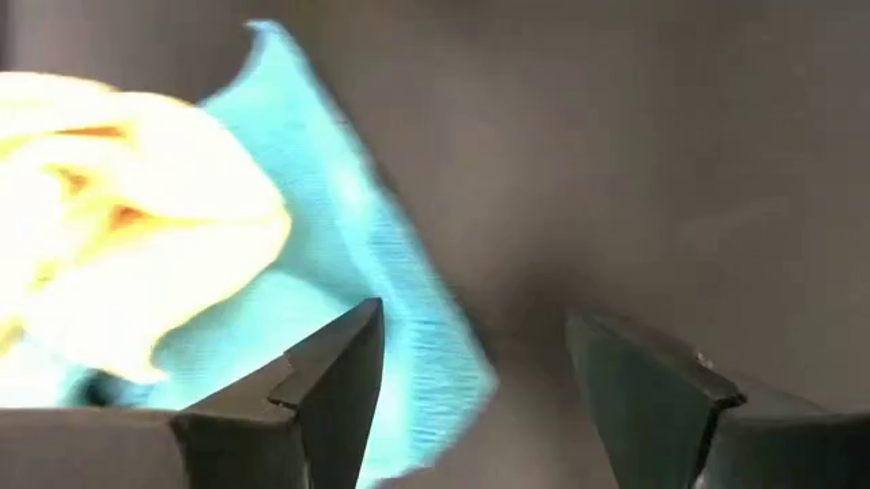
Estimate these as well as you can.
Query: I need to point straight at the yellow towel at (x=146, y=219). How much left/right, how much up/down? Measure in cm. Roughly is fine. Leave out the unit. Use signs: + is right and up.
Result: -11, +1
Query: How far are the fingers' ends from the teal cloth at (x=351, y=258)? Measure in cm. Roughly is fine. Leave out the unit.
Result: 8
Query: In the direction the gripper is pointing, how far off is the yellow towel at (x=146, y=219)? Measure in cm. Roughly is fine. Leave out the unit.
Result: 5
